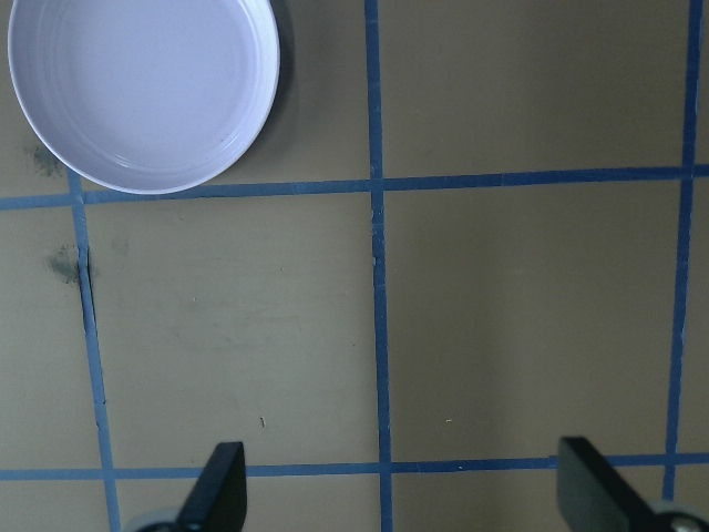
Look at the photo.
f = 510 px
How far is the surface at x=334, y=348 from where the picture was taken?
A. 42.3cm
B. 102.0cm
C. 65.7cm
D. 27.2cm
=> A
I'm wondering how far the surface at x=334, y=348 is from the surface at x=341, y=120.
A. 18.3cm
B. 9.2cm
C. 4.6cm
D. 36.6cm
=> A
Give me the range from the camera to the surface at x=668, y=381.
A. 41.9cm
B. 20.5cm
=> A
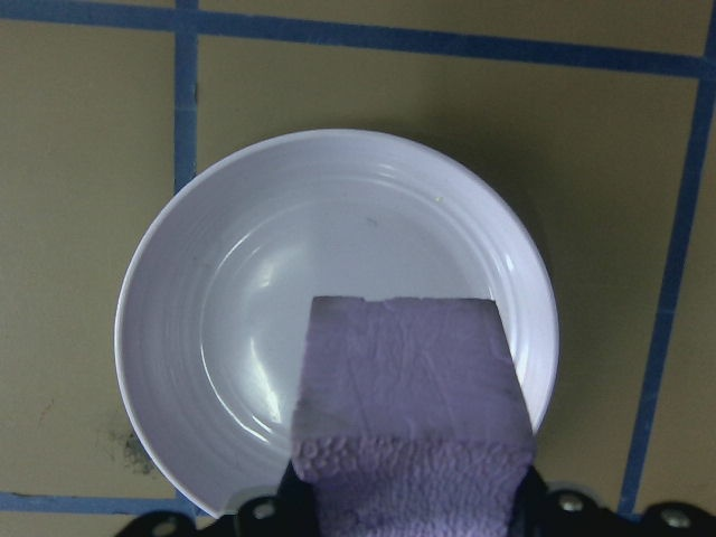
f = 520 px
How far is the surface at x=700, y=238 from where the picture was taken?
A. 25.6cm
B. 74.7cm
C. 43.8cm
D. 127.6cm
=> A
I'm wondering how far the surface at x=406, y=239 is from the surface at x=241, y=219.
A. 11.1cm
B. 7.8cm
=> B
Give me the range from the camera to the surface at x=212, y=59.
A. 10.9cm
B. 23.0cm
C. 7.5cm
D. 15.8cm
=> B
